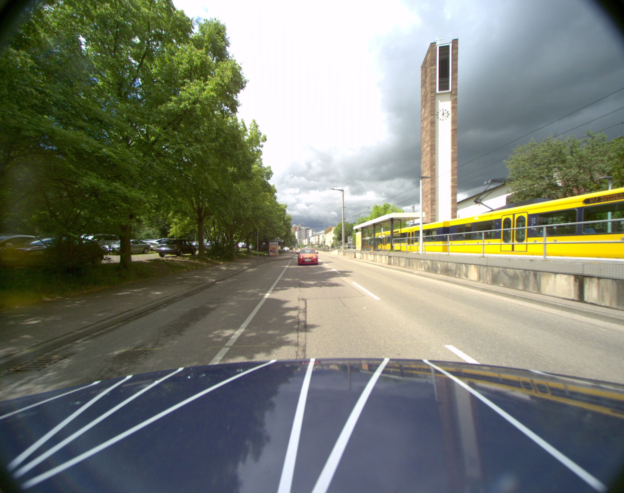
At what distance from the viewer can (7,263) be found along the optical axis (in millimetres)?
8445

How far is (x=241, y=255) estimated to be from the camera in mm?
29068

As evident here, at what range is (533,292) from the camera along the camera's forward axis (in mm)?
5659

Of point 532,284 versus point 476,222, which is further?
point 476,222

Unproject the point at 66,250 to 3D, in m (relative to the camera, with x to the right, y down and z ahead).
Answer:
(-9.13, 0.06, 8.12)

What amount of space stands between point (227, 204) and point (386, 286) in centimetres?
881

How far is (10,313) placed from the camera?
5.31 m

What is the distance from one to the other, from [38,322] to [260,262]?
1864 cm

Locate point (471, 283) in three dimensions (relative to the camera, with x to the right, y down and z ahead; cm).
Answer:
(554, 122, 766)

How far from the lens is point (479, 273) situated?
7.37 metres

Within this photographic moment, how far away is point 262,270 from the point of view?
15.9 metres

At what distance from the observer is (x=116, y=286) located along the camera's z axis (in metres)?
8.71

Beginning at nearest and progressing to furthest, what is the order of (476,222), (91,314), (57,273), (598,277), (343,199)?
(598,277) → (91,314) → (57,273) → (476,222) → (343,199)

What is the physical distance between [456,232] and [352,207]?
16.7 metres

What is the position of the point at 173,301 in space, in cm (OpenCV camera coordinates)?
(-449, 170, 706)

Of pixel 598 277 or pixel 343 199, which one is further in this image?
pixel 343 199

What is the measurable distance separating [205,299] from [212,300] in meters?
0.36

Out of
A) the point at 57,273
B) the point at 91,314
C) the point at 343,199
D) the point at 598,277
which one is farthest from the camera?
the point at 343,199

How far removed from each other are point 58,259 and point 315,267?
13.4 meters

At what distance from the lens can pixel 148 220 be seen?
7722 millimetres

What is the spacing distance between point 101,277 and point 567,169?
105ft

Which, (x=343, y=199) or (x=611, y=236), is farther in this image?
(x=343, y=199)

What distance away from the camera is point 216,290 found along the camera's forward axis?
9.01 m
